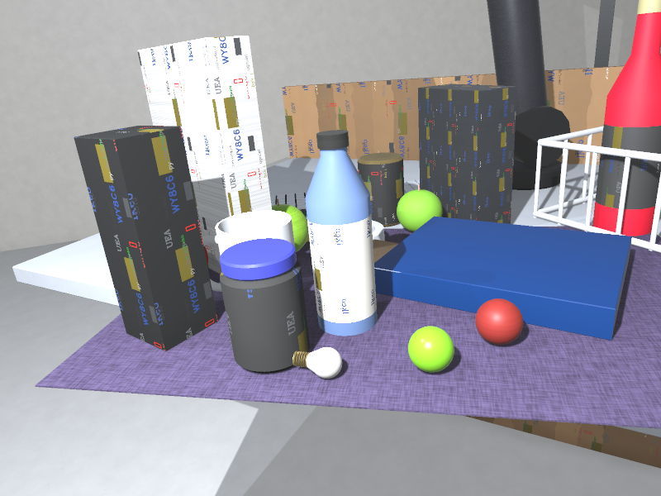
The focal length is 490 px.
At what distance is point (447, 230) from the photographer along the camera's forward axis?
2.206ft

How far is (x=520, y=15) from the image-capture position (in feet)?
2.780

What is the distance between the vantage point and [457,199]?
764 millimetres

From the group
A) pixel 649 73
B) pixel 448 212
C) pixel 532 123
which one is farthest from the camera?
pixel 532 123

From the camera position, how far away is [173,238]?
49.2cm

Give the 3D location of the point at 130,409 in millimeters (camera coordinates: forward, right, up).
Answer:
(1648, -665, -539)

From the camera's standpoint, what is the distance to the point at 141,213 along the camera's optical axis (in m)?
0.460

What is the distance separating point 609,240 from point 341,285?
34.4 centimetres

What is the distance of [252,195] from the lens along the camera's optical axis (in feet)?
1.996

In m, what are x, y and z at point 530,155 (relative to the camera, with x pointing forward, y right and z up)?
(0.920, 0.373, 0.171)

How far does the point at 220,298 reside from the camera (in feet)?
2.012

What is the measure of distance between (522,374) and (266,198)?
359 millimetres

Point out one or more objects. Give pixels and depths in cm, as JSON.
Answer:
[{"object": "bottle", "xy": [340, 240], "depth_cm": 46.7}, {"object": "jar", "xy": [264, 303], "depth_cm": 42.4}, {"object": "box", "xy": [512, 270], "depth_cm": 53.7}]

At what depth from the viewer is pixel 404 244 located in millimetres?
638

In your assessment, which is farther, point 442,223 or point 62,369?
point 442,223

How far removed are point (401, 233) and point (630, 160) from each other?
1.057 ft

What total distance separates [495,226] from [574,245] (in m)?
0.110

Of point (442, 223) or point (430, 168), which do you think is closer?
point (442, 223)
